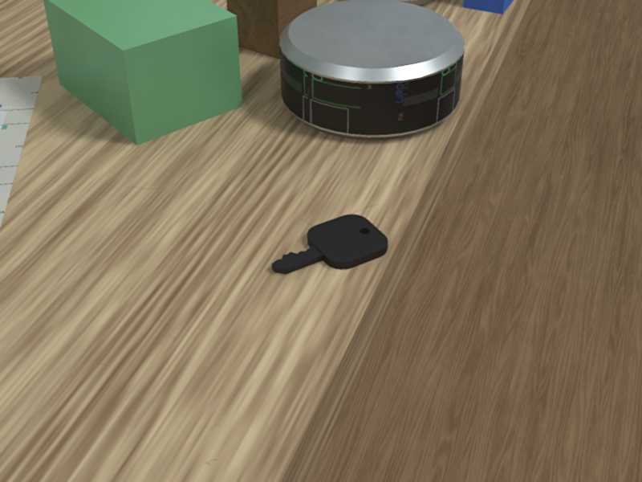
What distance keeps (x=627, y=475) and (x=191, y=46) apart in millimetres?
1179

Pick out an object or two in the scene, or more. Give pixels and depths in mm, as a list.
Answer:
- key [337, 245]: 330 mm

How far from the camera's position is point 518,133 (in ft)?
7.13

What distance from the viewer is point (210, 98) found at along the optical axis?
409 mm

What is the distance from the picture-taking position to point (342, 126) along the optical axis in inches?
15.41

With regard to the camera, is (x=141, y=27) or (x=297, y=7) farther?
(x=297, y=7)

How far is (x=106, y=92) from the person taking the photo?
1.308 feet

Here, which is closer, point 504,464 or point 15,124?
point 15,124

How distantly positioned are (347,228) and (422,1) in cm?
22.9

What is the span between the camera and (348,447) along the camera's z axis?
54.91 inches

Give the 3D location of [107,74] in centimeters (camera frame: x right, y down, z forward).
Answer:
(-9.4, -7.3, 39.0)

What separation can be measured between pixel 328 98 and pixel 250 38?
10.1cm

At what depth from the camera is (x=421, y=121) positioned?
0.39m

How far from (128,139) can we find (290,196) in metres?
0.09

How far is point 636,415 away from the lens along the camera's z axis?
1.45 meters

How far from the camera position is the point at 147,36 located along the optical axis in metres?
0.38

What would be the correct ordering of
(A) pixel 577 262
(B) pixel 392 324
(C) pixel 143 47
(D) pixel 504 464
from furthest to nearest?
(A) pixel 577 262
(B) pixel 392 324
(D) pixel 504 464
(C) pixel 143 47

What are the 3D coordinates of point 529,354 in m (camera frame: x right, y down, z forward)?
(0.365, 0.199, 1.560)
